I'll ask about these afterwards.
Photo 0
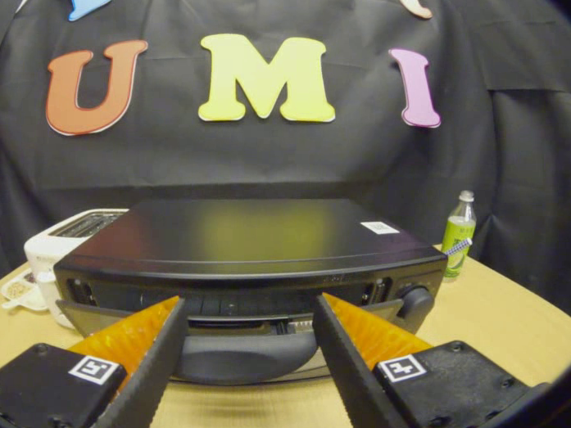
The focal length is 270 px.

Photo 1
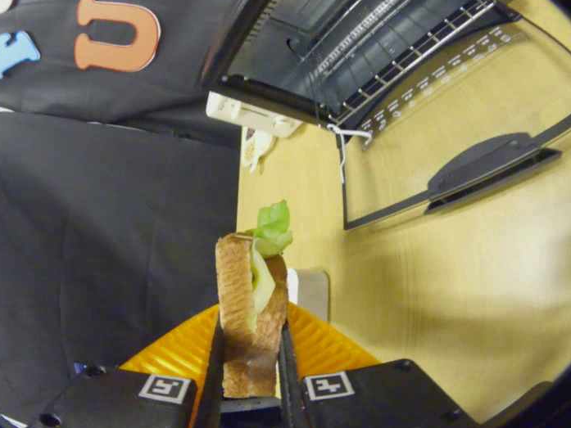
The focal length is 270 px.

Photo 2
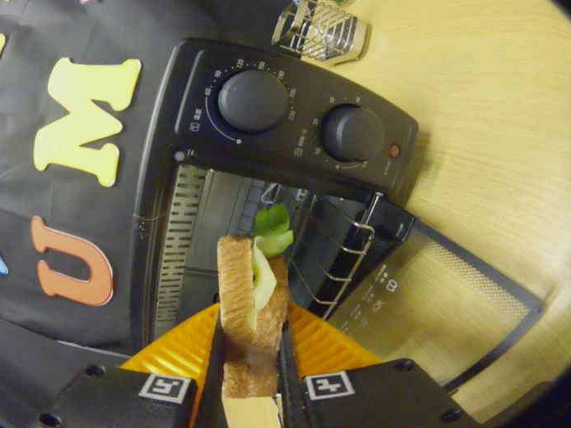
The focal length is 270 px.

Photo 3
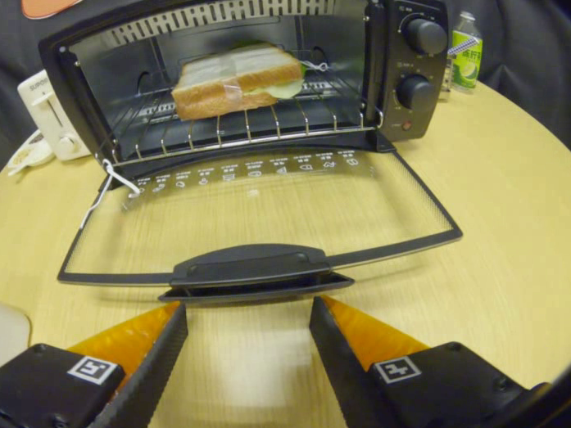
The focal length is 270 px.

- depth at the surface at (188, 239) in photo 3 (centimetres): 20
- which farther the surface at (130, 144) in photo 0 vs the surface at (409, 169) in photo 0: surface at (409, 169) in photo 0
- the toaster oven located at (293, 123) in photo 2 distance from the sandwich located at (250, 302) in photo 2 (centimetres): 10
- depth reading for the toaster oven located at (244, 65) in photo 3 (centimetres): 19
